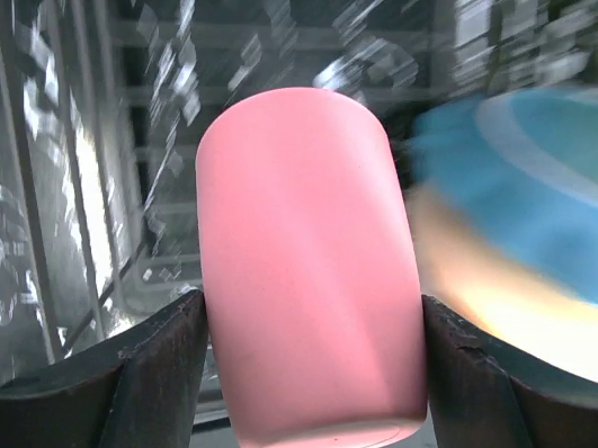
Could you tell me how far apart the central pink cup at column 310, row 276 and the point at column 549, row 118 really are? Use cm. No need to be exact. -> Approximately 17 cm.
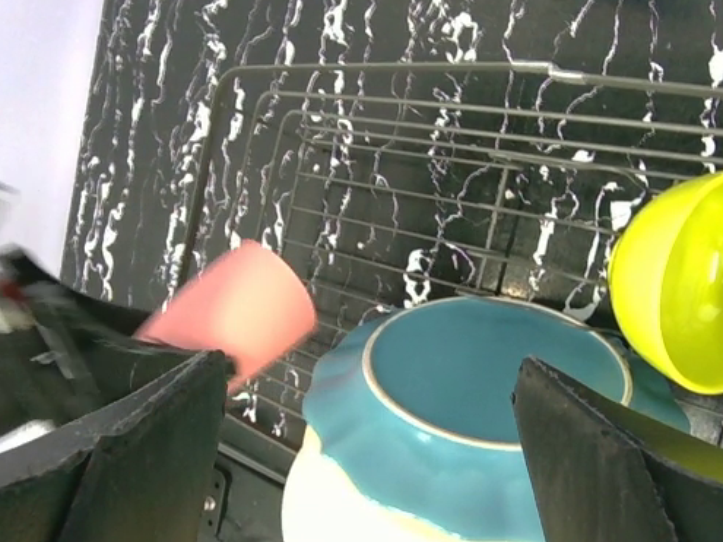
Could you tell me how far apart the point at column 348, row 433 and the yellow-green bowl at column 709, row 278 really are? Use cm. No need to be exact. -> Approximately 21 cm.
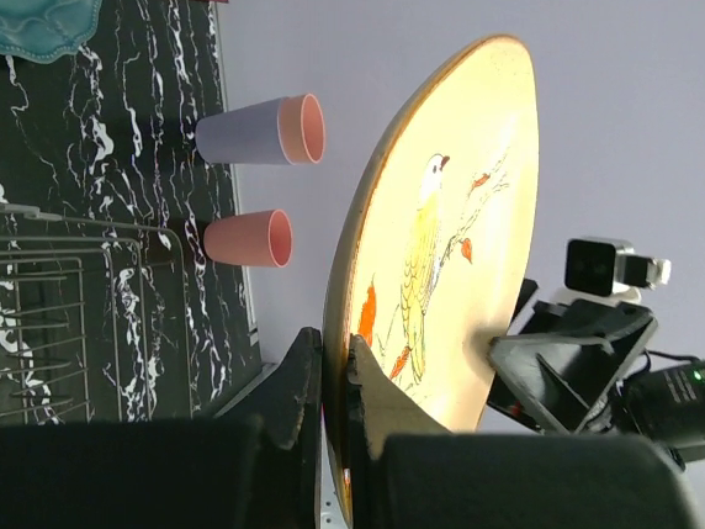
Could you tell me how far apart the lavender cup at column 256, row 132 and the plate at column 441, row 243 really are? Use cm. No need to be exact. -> Approximately 46 cm.
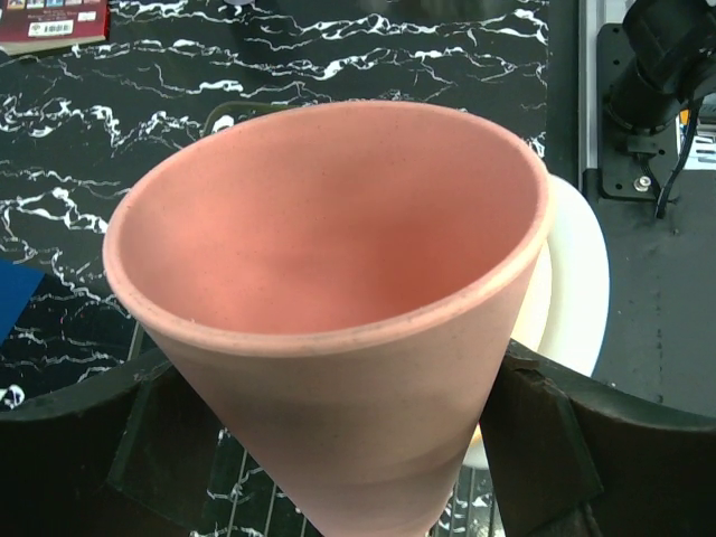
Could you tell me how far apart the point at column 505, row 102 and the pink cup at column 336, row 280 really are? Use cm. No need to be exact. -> Approximately 40 cm.
